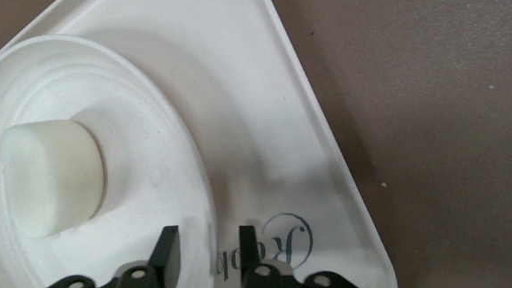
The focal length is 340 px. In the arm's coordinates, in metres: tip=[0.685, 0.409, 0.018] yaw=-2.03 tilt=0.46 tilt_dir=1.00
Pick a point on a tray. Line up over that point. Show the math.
Tray: at (178, 1)
Where the gripper would land: (213, 240)
Error right in the picture ≈ -0.021 m
Error up in the picture ≈ 0.119 m
Picture right, in the arm's axes = (cos(yaw), sin(yaw)) = (cos(-2.03), sin(-2.03)) = (-0.443, -0.896)
Picture up, in the arm's axes = (-sin(yaw), cos(yaw)) = (0.896, -0.443)
Move = error right × picture right + error up × picture up = -0.021 × (-0.443, -0.896) + 0.119 × (0.896, -0.443) = (0.116, -0.034) m
New position = tip + move = (0.685, 0.409) + (0.116, -0.034) = (0.801, 0.375) m
Distance to move = √(0.116² + (-0.034)²) = 0.121 m
Already lined up (within 0.02 m)? 0.121 ≥ 0.02, so no
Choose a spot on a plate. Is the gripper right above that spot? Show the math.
Plate: at (50, 78)
Where the gripper would land: (213, 240)
Error right in the picture ≈ -0.094 m
Error up in the picture ≈ 0.082 m
Picture right, in the arm's axes = (cos(yaw), sin(yaw)) = (cos(-2.03), sin(-2.03)) = (-0.443, -0.896)
Picture up, in the arm's axes = (-sin(yaw), cos(yaw)) = (0.896, -0.443)
Move = error right × picture right + error up × picture up = -0.094 × (-0.443, -0.896) + 0.082 × (0.896, -0.443) = (0.115, 0.048) m
New position = tip + move = (0.685, 0.409) + (0.115, 0.048) = (0.800, 0.457) m
Distance to move = √(0.115² + 0.048²) = 0.125 m
Lined up (within 0.02 m)? 0.125 ≥ 0.02, so no
